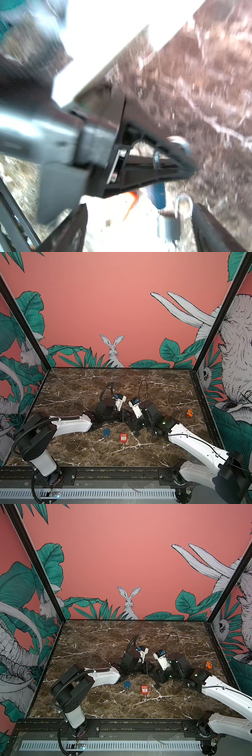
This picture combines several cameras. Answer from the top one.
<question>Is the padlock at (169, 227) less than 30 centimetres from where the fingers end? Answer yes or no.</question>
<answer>yes</answer>
